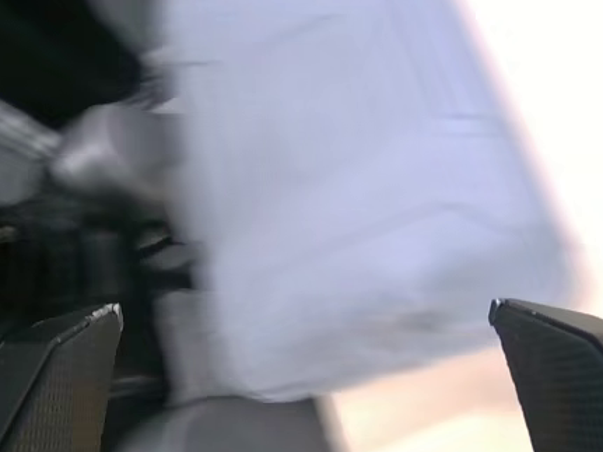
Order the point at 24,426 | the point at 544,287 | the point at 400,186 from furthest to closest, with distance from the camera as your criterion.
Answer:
1. the point at 400,186
2. the point at 544,287
3. the point at 24,426

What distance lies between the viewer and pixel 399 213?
8.36 inches

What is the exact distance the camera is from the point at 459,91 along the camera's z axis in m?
0.22

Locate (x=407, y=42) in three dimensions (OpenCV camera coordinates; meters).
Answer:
(0.043, -0.075, 0.238)

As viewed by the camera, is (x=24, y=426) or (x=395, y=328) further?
(x=395, y=328)

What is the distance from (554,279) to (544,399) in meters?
0.11

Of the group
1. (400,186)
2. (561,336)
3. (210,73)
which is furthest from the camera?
(210,73)

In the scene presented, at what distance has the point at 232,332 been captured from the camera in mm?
208

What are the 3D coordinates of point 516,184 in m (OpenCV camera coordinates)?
(0.075, -0.014, 0.200)

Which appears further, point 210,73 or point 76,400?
point 210,73

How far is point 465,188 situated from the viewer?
0.21 meters

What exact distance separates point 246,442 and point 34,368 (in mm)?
268

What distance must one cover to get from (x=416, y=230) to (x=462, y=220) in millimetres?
16

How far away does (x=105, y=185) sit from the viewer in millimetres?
399

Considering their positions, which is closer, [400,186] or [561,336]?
[561,336]

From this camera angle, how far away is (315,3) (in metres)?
0.27

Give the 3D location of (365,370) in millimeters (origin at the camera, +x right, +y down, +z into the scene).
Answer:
(23, 53, 202)

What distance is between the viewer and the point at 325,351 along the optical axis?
0.661 ft

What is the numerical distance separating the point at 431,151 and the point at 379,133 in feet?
0.07

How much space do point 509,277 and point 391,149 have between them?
6.7 cm

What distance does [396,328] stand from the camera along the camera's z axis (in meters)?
0.20

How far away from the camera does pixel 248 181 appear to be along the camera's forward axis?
234 mm

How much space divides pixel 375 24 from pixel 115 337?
0.649 ft
